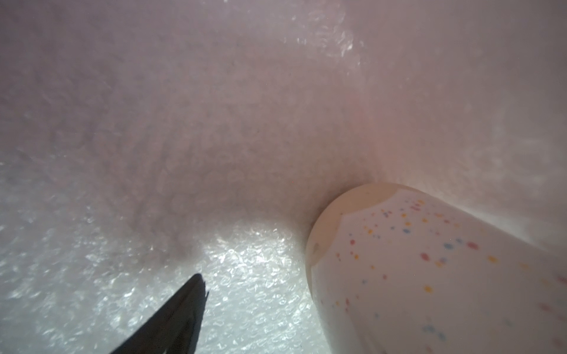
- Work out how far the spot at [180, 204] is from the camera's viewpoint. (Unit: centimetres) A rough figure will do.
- That's 10 centimetres.
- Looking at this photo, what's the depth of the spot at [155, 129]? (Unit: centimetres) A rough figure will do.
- Roughly 9 centimetres from the viewpoint.
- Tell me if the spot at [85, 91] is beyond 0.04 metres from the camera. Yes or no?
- Yes
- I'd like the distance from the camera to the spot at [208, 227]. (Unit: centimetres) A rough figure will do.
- Estimated at 11 centimetres.
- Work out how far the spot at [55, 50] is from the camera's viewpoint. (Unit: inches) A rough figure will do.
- Around 3 inches.
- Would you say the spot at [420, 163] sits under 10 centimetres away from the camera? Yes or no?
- No
